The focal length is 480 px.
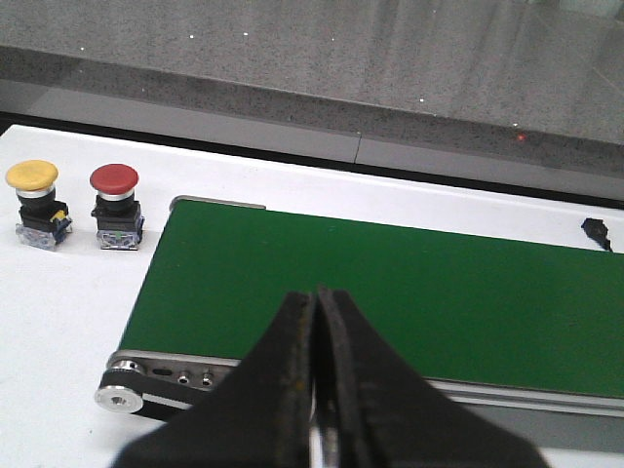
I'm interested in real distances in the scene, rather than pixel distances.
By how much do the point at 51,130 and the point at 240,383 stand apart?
60.0cm

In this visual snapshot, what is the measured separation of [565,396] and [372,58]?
1.581 feet

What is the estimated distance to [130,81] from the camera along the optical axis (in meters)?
0.540

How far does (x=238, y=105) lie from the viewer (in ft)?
1.813

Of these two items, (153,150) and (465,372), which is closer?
(465,372)

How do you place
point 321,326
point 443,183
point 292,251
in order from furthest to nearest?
1. point 443,183
2. point 292,251
3. point 321,326

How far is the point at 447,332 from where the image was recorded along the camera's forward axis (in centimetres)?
34.1

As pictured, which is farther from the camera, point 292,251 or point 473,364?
point 292,251

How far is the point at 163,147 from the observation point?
23.01 inches

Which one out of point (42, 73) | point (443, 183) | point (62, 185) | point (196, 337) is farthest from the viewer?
point (443, 183)

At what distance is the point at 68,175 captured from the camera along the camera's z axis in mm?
519

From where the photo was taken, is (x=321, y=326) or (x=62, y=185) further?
(x=62, y=185)

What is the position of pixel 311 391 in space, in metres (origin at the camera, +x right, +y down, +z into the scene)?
(0.000, 0.035, 0.093)

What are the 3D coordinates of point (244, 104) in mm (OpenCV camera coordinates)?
(-79, -124, 551)

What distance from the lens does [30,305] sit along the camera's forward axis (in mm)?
387

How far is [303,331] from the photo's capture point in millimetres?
96

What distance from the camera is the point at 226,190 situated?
1.766ft

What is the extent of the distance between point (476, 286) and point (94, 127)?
1.556 ft

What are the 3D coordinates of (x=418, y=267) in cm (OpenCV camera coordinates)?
(8.6, 4.5, 38.9)

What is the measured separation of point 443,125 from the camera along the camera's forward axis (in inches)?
21.83

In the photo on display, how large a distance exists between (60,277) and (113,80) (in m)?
0.240

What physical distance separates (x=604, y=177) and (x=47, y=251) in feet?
2.079

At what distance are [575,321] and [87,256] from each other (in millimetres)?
413
